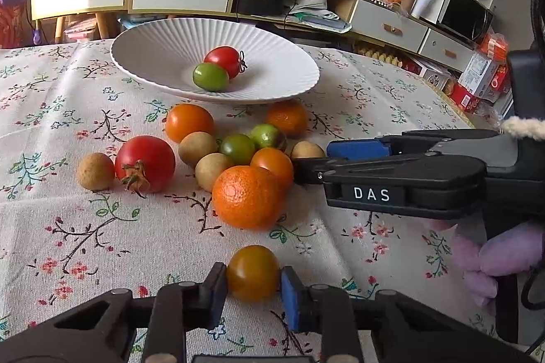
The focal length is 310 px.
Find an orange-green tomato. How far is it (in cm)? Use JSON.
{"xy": [253, 270], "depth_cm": 14.2}
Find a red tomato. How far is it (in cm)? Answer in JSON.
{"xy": [145, 160], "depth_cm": 17.5}
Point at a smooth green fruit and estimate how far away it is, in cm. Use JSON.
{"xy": [210, 77], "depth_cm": 26.7}
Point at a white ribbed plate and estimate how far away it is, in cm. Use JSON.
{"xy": [159, 53], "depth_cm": 29.2}
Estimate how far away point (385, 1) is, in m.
1.090
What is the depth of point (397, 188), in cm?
12.9
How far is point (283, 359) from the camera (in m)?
0.062
